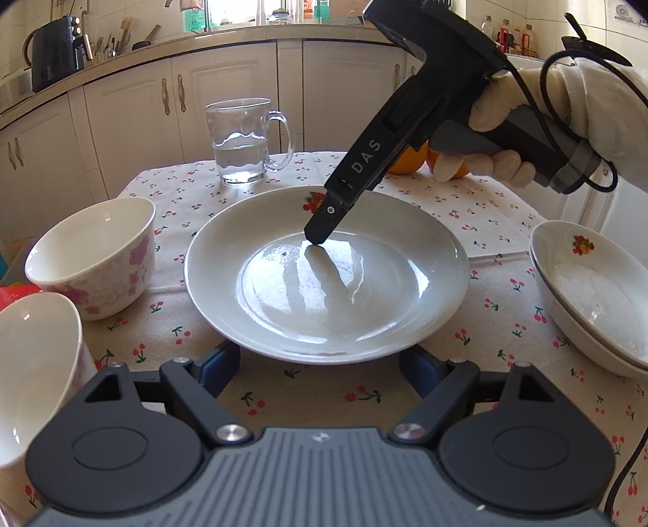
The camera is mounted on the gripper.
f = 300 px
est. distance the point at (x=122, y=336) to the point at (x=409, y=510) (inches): 7.5
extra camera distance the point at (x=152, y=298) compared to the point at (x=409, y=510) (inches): 6.0
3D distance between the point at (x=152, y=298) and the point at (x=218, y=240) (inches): 2.5
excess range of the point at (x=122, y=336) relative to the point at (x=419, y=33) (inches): 2.0
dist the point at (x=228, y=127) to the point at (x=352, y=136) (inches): 34.2
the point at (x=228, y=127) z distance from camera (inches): 11.6
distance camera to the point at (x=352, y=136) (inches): 41.6
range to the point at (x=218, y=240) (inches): 7.6
